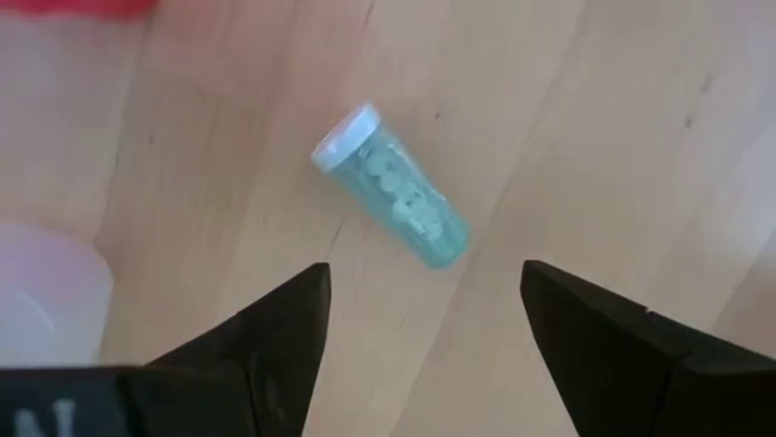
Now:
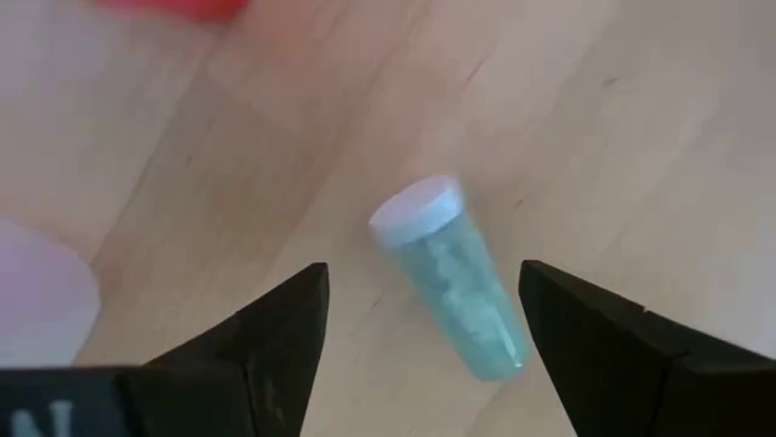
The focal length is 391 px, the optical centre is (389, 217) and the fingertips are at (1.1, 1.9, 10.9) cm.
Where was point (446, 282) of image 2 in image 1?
[392, 196]
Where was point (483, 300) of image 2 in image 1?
[427, 203]
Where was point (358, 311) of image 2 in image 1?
[325, 240]
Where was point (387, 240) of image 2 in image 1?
[326, 166]
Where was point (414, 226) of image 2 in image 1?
[344, 146]
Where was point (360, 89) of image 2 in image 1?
[278, 45]
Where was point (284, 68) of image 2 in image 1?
[208, 44]
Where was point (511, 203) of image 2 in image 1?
[429, 117]
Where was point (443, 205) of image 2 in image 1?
[363, 122]
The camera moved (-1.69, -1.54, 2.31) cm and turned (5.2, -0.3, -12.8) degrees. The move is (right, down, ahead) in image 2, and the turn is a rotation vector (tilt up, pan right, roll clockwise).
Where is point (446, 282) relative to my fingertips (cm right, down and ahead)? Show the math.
Match in image 1: (392, 196)
Lens distortion: small
With the camera's turn undone = (392, 196) rotated by (-5.2, 0.3, 12.8) degrees = (395, 233)
Shift in x = 395 − 446 = -51 px
Pixels from centre = 395 − 389 = 6 px
Depth = (focal length × move right − pixels from centre × move ahead) / shift = (391 × (-1.69) − 6 × 2.31) / (-51) = (-660.79 − 13.86) / (-51) = -674.65 / (-51) = 13.2 cm
Right of the camera = (x − centre x) × depth / focal length = (446 − 389) × 13.2 / 391 = 1.9 cm
Down from the camera = (y − centre y) × depth / focal length = (282 − 217) × 13.2 / 391 = 2.2 cm
From the fingertips = (right, down, depth) − fingertips = (1.9, 2.2, 13.2) − (1.1, 1.9, 10.9) = (0.8, 0.3, 2.3) cm
Between the fingers? no
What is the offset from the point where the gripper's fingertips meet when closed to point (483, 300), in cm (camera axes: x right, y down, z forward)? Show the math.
Match in image 1: (427, 203)
Lens distortion: small
With the camera's turn undone = (427, 203) rotated by (-5.2, 0.3, 12.8) degrees = (427, 247)
Shift in x = 427 − 483 = -56 px
Pixels from centre = 427 − 389 = 38 px
Depth = (focal length × move right − pixels from centre × move ahead) / shift = (391 × (-1.69) − 38 × 2.31) / (-56) = (-660.79 − 87.78) / (-56) = -748.57 / (-56) = 13.4 cm
Right of the camera = (x − centre x) × depth / focal length = (483 − 389) × 13.4 / 391 = 3.2 cm
Down from the camera = (y − centre y) × depth / focal length = (300 − 217) × 13.4 / 391 = 2.8 cm
From the fingertips = (right, down, depth) − fingertips = (3.2, 2.8, 13.4) − (1.1, 1.9, 10.9) = (2.1, 0.9, 2.5) cm
Between the fingers? no
